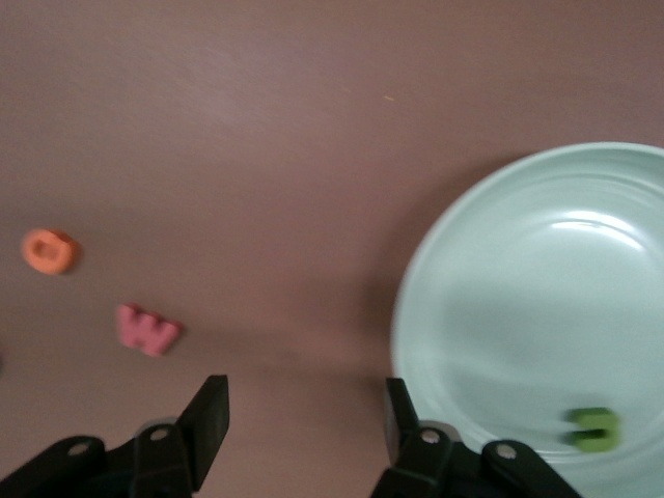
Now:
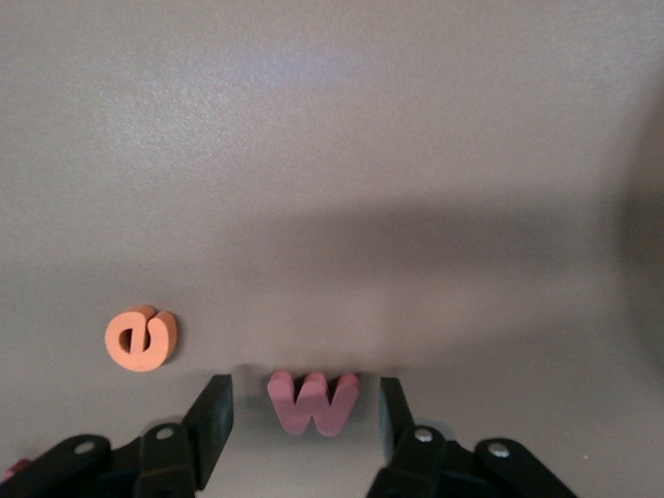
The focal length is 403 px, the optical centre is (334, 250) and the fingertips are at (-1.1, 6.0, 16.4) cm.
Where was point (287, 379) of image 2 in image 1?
[131, 306]
